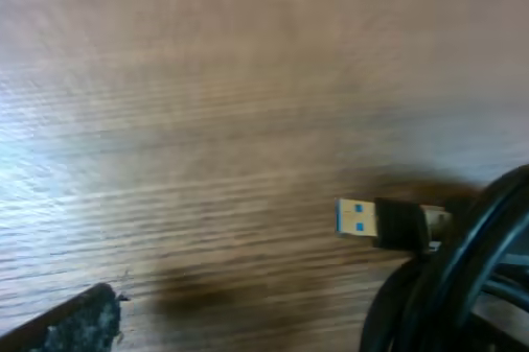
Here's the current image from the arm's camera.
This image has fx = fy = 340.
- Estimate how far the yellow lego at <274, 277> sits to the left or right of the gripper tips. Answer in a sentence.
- I don't see the yellow lego anywhere in the frame.
- Would you need to slide right to line up with the blue-cored USB plug at <361, 218>? Answer yes or no.
- Yes
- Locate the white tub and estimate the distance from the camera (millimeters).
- The camera can't see the white tub from here.
